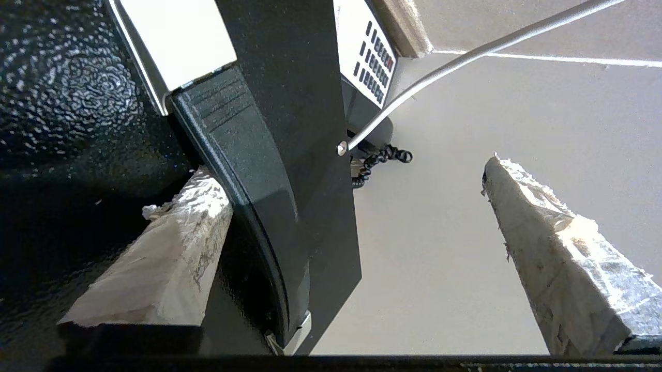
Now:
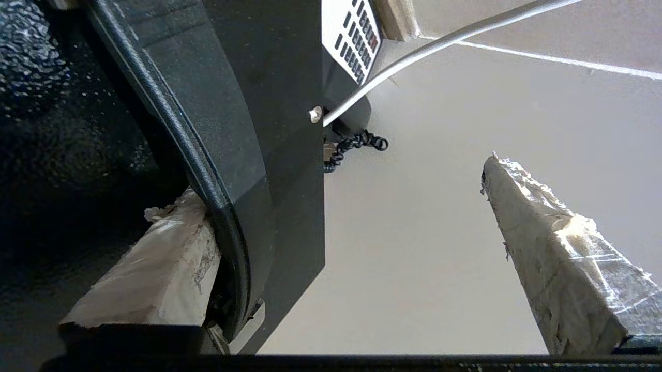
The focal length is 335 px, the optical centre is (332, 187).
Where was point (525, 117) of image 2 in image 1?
[543, 118]
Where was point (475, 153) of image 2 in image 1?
[497, 157]
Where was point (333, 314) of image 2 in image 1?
[376, 322]
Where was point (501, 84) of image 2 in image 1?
[516, 89]
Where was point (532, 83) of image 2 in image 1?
[547, 86]
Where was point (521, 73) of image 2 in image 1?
[535, 77]
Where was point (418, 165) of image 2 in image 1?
[443, 174]
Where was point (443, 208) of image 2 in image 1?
[472, 212]
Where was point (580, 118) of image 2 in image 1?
[598, 114]
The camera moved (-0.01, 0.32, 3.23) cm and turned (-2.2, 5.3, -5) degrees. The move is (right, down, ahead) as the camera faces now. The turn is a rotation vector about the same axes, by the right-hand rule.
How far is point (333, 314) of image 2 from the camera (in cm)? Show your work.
In image 1: (376, 322)
Lens distortion: small
Corrected for the turn = (376, 322) rotated by (2.2, -5.3, 5) degrees = (333, 308)
Disparity in y = 308 - 314 = -6 px, too small to triangulate
Depth by eye ≈ 43.7 cm
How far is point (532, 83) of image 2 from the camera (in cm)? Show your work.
In image 1: (547, 86)
Lens distortion: small
Corrected for the turn = (547, 86) rotated by (2.2, -5.3, 5) degrees = (516, 95)
Disparity in x = 516 - 532 = -16 px
Pixels from centre = 516 - 332 = 184 px
Depth = (focal length · move right - pixels from centre · move ahead) / disparity = (335 · (-0.01) - 184 · 3.23) / (-16) = (-3.35 - 594.32) / (-16) = -597.67 / (-16) = 37.4 cm
